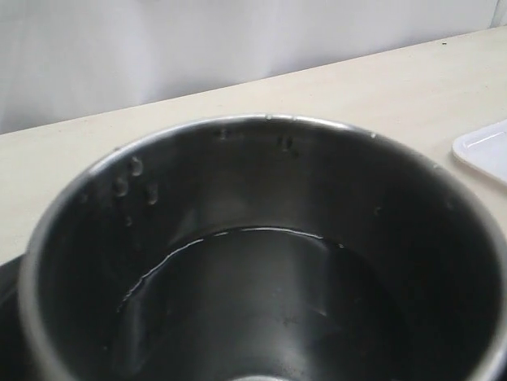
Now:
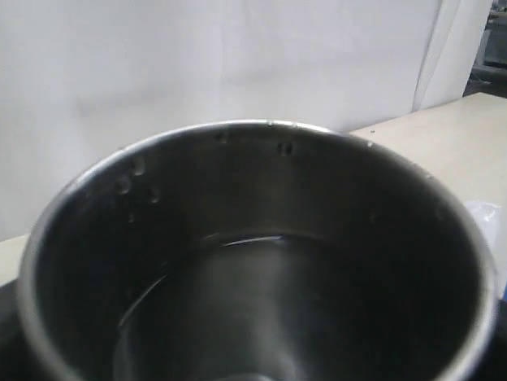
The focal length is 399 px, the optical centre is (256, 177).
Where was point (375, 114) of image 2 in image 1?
[449, 26]
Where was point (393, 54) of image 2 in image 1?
out of view
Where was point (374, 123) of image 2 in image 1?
[445, 36]
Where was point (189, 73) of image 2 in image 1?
out of view
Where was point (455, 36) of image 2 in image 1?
out of view
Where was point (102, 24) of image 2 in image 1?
out of view
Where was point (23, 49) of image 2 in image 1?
out of view
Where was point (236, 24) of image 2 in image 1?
out of view
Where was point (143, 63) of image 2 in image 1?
out of view
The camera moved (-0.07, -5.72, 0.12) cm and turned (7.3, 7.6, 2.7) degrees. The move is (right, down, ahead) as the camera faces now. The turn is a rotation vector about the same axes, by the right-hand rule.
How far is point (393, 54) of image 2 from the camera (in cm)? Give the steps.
Match in image 1: out of view, so can't triangulate
Depth ≈ 67.5 cm
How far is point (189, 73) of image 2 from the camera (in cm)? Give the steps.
Match in image 1: out of view, so can't triangulate
Depth ≈ 45.2 cm
